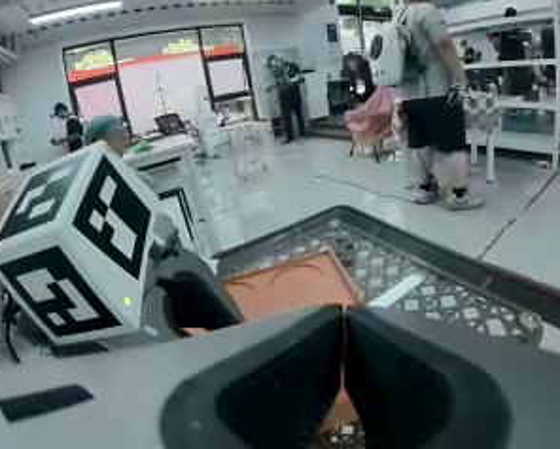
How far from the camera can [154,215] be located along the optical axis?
0.191 metres

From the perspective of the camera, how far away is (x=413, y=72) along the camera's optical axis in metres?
1.513

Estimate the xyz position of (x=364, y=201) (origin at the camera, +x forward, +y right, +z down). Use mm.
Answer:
(2357, 714, -183)

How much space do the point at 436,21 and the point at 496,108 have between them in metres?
0.918

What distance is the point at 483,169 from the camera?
89.09 inches

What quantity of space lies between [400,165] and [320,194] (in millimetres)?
999

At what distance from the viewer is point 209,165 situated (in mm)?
4925

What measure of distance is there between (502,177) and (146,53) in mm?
5915

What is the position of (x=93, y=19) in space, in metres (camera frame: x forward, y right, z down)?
(4.022, -3.549, -3.386)

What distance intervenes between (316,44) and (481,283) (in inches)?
224.20

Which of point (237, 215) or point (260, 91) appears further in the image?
point (260, 91)

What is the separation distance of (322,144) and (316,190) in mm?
1937

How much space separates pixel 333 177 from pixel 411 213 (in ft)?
4.186

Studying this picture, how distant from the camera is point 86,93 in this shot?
4.602 m

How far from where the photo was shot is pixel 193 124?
5.271 m

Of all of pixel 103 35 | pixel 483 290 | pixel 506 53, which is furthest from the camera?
pixel 103 35

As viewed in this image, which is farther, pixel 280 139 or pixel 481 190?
pixel 280 139

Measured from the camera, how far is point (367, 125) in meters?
3.088

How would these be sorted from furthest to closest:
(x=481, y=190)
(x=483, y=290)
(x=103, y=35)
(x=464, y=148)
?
(x=103, y=35)
(x=481, y=190)
(x=464, y=148)
(x=483, y=290)

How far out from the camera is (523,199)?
1642mm

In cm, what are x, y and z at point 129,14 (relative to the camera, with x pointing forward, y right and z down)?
(416.3, -292.4, -357.4)

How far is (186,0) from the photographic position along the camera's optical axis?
4.118 m

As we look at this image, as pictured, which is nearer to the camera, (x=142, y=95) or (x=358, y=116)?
(x=358, y=116)
